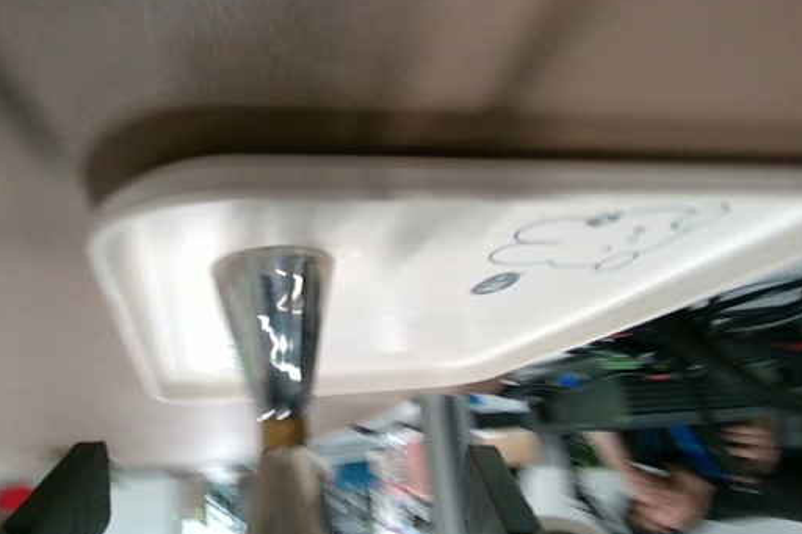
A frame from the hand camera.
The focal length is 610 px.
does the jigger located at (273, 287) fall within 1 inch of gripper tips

no

